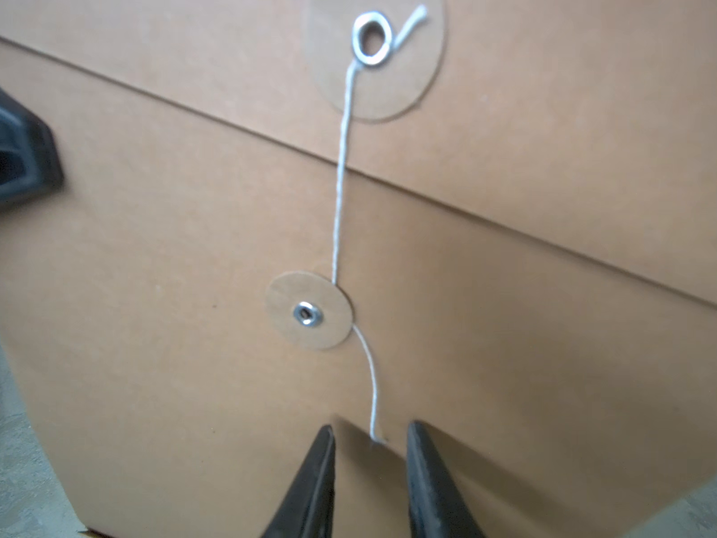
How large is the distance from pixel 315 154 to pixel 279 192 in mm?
13

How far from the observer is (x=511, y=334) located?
7.0 cm

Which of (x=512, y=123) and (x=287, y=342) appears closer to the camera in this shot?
(x=512, y=123)

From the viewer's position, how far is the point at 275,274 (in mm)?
81

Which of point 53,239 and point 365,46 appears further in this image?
point 53,239

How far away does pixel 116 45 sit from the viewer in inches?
2.60

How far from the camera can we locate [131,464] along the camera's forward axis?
162mm

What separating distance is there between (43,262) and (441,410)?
135 mm

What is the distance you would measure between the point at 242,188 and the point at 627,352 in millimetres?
95

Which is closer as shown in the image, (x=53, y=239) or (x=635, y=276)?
(x=635, y=276)

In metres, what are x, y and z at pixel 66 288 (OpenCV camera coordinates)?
(-0.100, 0.006, 0.107)

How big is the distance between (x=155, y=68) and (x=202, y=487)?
0.556ft

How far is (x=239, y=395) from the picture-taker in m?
0.11

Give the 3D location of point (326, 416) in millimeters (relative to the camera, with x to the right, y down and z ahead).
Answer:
(-10, 45, 100)

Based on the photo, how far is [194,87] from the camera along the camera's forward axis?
6.6 cm

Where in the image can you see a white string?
(339, 187)

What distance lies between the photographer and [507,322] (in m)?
0.07

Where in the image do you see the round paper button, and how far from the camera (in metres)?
[308,317], 0.083 metres

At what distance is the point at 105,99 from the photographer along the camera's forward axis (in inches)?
2.87
